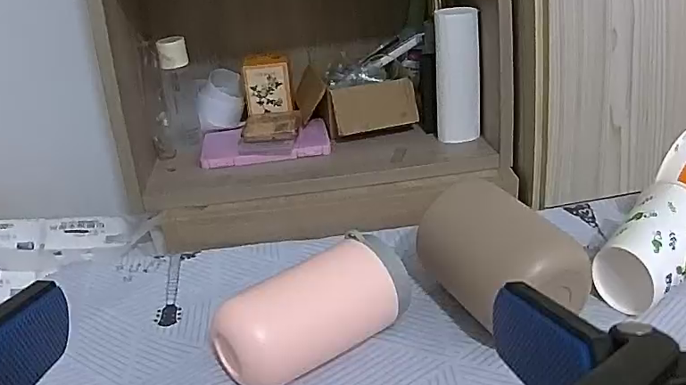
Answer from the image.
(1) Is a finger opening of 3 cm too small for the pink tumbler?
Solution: yes
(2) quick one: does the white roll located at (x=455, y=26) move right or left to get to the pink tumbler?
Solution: left
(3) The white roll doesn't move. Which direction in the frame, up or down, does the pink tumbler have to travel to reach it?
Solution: up
